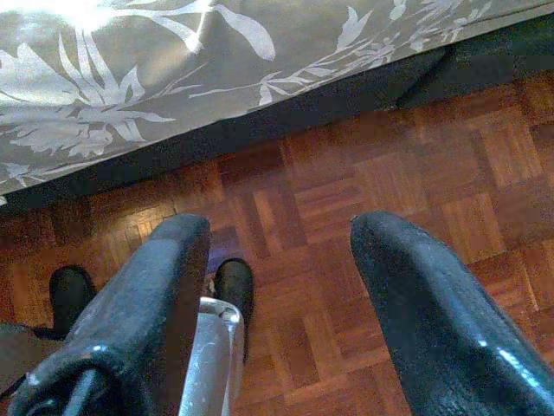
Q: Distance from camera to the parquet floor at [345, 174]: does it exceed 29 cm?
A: yes
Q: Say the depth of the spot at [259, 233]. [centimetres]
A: approximately 68.9 cm
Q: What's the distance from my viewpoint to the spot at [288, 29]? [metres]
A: approximately 0.298 m
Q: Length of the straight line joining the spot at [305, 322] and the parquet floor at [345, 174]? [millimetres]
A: approximately 306 mm
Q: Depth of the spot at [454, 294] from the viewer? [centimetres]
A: approximately 6.0 cm
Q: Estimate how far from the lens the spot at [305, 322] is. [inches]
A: approximately 27.2 in
